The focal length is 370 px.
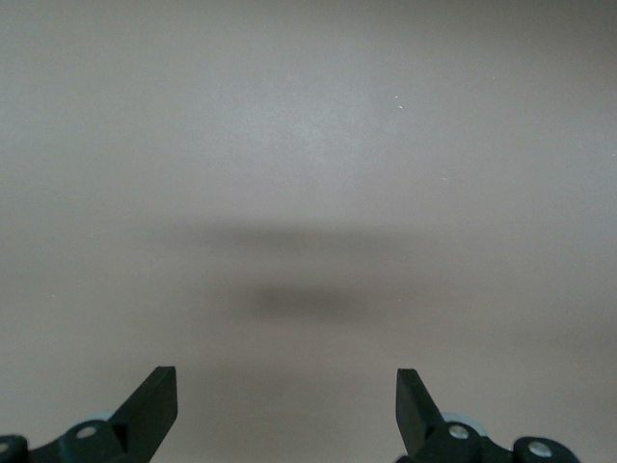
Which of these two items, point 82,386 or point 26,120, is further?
point 82,386

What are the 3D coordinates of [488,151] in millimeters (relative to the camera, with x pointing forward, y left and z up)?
(444, -211, 101)

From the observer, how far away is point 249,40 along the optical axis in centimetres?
42.2

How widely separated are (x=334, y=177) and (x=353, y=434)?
13.61 inches

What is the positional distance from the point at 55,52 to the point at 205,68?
17.1 cm

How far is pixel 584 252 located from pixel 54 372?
2.288 feet

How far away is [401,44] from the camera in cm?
42.5

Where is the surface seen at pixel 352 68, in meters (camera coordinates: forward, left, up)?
(0.429, -0.047, 0.193)

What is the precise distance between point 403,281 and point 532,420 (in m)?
0.269

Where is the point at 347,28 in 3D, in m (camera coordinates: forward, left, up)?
(0.422, -0.041, 0.236)

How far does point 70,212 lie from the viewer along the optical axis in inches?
17.76

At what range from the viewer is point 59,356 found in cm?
48.2

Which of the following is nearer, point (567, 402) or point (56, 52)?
point (56, 52)

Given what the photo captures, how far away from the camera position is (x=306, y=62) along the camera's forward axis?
1.403ft

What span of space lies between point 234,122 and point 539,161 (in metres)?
0.366

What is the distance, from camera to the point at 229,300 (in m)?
0.471

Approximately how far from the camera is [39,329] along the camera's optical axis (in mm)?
476

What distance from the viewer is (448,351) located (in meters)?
0.487

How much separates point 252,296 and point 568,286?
1.319 ft

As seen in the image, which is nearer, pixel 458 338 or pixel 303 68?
pixel 303 68

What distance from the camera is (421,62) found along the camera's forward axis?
42.8cm
